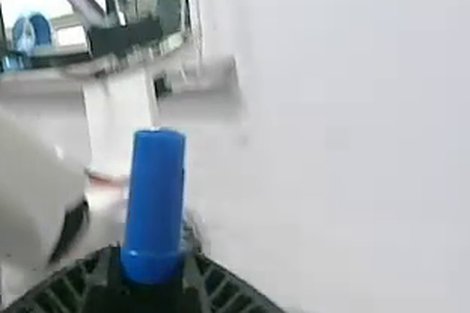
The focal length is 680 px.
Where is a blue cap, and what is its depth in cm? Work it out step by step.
Location: (152, 202)
Endpoints: (128, 203), (183, 210)
Size in the image = √((183 − 128)² + (210 − 203)²) = 55 px
True size ≈ 1.0 cm
Depth = focal length × true size / size in the image = 680 × 1.0 / 55 = 12.4 cm
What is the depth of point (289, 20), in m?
0.675
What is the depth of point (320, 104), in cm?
66.5
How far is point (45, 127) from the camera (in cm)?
119.1
